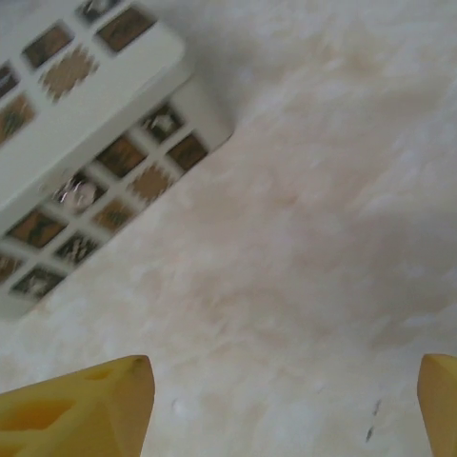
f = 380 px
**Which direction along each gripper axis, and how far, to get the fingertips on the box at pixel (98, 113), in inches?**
Left 4.5 inches / up 1.5 inches / forward 6.8 inches

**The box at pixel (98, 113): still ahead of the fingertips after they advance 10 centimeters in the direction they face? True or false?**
True

